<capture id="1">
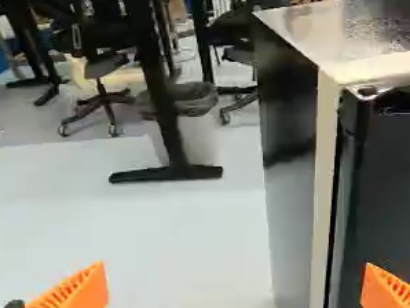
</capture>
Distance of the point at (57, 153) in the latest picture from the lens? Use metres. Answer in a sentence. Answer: I'd estimate 2.12 meters.
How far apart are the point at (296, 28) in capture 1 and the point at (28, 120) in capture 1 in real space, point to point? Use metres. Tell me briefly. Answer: About 2.76 meters apart.
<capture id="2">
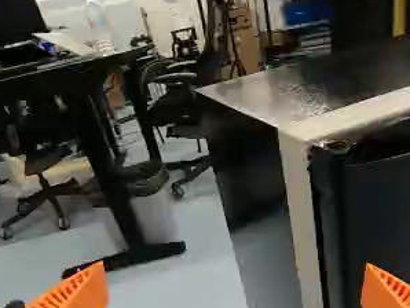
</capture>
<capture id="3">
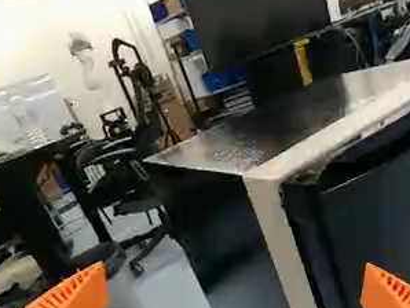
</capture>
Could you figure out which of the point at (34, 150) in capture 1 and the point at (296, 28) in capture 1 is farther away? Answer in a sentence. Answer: I think the point at (34, 150) in capture 1.
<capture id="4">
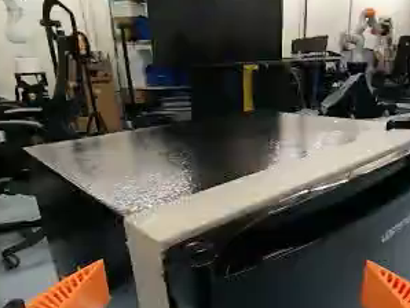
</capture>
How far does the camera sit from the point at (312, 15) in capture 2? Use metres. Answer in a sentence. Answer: It's 4.42 meters away.
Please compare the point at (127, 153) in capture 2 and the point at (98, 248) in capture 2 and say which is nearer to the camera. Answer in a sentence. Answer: The point at (98, 248) in capture 2 is in front.
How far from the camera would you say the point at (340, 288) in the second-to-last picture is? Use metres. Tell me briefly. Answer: 0.25 meters, roughly.
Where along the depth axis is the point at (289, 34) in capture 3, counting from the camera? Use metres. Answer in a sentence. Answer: It's roughly 3.09 meters from the lens.
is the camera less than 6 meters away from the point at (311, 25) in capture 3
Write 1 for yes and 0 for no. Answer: 1
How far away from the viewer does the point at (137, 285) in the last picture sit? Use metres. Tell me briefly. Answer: About 0.23 meters.
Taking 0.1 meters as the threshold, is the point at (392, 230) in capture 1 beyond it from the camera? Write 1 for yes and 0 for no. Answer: 1
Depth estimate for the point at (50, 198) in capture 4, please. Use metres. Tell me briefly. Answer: Around 0.40 meters.
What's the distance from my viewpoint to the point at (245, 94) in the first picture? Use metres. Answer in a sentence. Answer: It's about 2.40 meters away.
